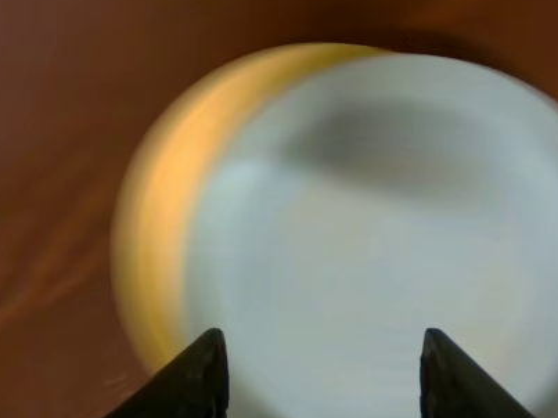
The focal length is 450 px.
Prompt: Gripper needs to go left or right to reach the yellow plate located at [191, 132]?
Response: Left

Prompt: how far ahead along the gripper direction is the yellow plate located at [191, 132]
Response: 151 millimetres

